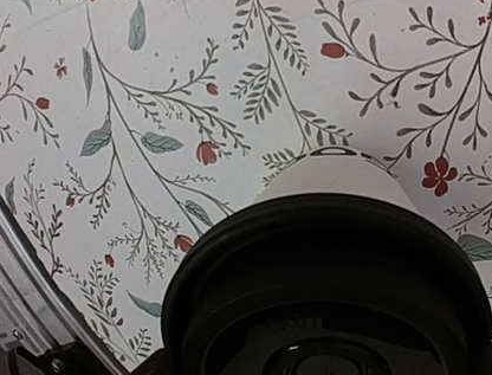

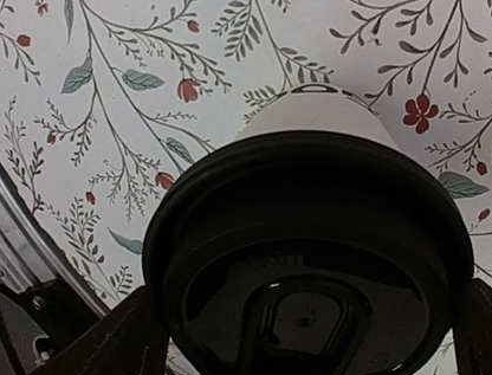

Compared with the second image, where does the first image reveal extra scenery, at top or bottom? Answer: Top.
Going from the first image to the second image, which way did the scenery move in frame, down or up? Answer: Up.
